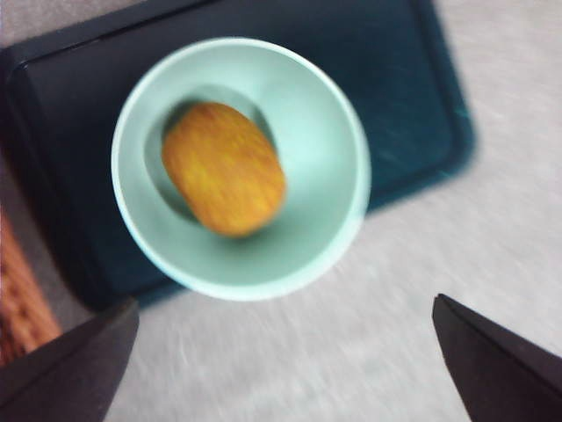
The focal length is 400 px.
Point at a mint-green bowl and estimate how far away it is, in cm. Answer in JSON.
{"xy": [256, 76], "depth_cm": 21.6}
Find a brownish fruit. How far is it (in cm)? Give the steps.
Position in the image: (221, 163)
Edge pixels: (188, 111), (263, 225)
Size in pixels = √((263 - 188)² + (225 - 111)²) = 136 px
Physical size ≈ 7.1 cm
Depth = focal length · physical size / size in pixels = 400 · 7.1 / 136 = 20.9 cm
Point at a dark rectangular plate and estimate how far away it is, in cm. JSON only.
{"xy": [68, 78], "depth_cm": 22.8}
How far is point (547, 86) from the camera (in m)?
0.276
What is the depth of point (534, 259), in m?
0.285
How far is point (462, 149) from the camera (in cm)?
26.4
